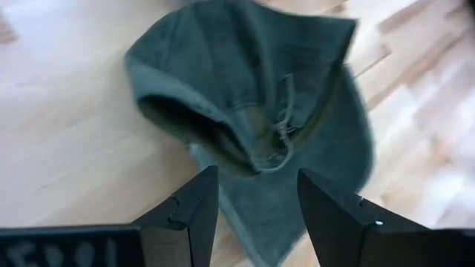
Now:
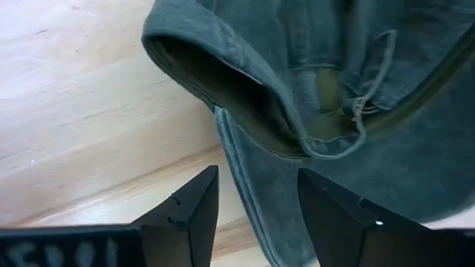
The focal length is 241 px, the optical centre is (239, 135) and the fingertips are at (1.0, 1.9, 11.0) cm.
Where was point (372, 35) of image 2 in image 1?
[277, 78]
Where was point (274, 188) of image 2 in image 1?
[242, 202]
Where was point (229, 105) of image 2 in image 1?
[198, 141]
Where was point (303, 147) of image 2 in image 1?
[253, 166]
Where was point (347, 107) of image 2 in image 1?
[274, 131]
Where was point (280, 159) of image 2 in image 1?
[239, 179]
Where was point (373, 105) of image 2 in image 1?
[291, 126]
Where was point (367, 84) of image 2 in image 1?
[282, 112]
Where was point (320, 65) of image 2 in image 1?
[247, 104]
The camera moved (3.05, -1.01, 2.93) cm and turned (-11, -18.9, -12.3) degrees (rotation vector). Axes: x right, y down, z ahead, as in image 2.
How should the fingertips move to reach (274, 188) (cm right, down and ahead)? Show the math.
In image 1: (242, 202)
Lens distortion: small
With the camera's turn undone = (242, 202) rotated by (11, 18.9, 12.3) degrees = (313, 164)
Shift in x = 313 - 274 = 39 px
Pixels from centre = 313 - 239 = 74 px
Depth = (focal length * move right - pixels from centre * move ahead) / shift = (241 * 3.05 - 74 * 2.93) / 39 = (735.05 - 216.82) / 39 = 518.23 / 39 = 13.3 cm
Right of the camera = (x - centre x) * depth / focal length = (274 - 239) * 13.3 / 241 = 1.9 cm
Down from the camera = (y - centre y) * depth / focal length = (188 - 135) * 13.3 / 241 = 2.9 cm
From the fingertips = (right, down, depth) - fingertips = (1.9, 2.9, 13.3) - (1.0, 1.9, 11.0) = (0.9, 1.0, 2.3) cm
Between the fingers? no
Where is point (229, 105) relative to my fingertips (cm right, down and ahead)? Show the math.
In image 1: (198, 141)
Lens distortion: small
With the camera's turn undone = (198, 141) rotated by (11, 18.9, 12.3) degrees = (283, 94)
Shift in x = 283 - 229 = 54 px
Pixels from centre = 283 - 239 = 44 px
Depth = (focal length * move right - pixels from centre * move ahead) / shift = (241 * 3.05 - 44 * 2.93) / 54 = (735.05 - 128.92) / 54 = 606.13 / 54 = 11.2 cm
Right of the camera = (x - centre x) * depth / focal length = (229 - 239) * 11.2 / 241 = -0.5 cm
Down from the camera = (y - centre y) * depth / focal length = (105 - 135) * 11.2 / 241 = -1.4 cm
From the fingertips = (right, down, depth) - fingertips = (-0.5, -1.4, 11.2) - (1.0, 1.9, 11.0) = (-1.5, -3.3, 0.2) cm
Between the fingers? no
